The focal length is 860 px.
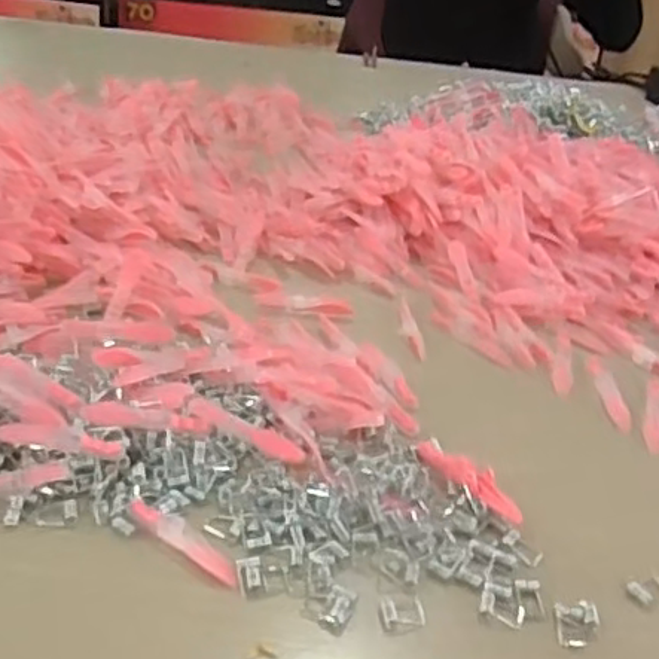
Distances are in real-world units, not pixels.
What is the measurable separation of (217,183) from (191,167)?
4.2 cm

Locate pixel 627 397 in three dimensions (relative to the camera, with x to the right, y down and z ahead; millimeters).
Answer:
(214, 49, 622)

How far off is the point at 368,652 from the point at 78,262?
0.397 metres

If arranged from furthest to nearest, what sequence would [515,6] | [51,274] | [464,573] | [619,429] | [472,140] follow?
[515,6], [472,140], [51,274], [619,429], [464,573]

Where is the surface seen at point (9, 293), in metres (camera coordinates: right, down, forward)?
(-0.245, -0.027, 0.653)

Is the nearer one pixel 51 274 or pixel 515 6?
pixel 51 274

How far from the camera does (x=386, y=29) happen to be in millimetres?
1553

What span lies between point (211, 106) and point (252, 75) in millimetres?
160

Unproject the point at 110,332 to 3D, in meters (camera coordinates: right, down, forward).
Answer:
(-0.158, 0.002, 0.616)

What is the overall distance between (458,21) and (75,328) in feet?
3.736

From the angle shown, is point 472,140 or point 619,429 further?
point 472,140

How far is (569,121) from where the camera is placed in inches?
38.53

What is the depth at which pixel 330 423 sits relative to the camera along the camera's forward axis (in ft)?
1.869

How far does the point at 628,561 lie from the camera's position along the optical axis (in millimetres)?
499

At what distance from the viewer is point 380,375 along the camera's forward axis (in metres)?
0.615

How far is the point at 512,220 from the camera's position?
0.751m

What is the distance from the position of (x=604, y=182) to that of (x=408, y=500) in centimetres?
44.3

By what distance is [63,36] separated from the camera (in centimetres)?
124.6

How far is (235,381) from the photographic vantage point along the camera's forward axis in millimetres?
594

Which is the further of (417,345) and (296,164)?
(296,164)

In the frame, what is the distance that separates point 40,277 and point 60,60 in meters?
0.683

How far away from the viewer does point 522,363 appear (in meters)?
0.644

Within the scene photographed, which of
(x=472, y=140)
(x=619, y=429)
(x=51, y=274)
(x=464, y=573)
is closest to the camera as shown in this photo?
(x=464, y=573)
